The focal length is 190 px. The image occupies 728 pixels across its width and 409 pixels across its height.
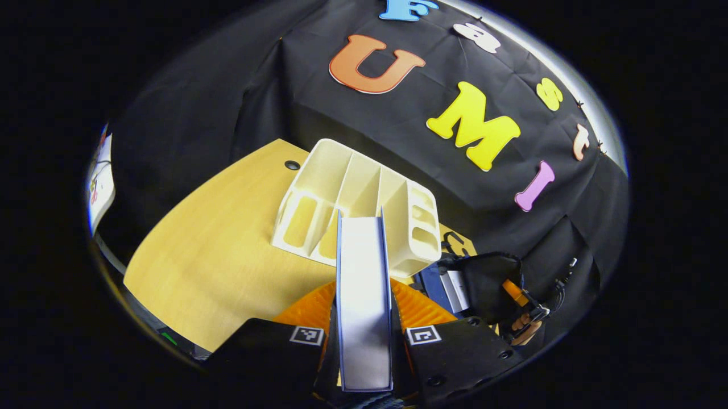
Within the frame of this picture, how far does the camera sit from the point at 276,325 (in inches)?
2.45

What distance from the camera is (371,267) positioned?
4.75 inches

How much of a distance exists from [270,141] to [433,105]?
0.640m

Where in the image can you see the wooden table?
(216, 250)

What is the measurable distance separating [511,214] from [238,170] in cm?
109.2

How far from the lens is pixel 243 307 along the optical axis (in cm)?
21.2

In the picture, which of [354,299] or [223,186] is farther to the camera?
[223,186]

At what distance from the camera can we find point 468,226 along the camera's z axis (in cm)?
75.5

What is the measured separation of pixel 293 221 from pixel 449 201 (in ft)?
2.051

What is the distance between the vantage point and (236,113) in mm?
480

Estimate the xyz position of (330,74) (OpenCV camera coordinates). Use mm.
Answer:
(-111, -513, 443)

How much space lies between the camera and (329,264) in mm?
358

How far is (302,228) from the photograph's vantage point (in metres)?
0.393

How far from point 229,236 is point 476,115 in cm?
83.6

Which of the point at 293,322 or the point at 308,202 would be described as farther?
the point at 308,202

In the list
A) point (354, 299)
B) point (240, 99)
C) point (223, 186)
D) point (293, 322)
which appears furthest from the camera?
point (240, 99)

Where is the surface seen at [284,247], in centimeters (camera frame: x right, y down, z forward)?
(-16.2, 9.6, 33.7)

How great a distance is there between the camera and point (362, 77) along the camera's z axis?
1.488ft
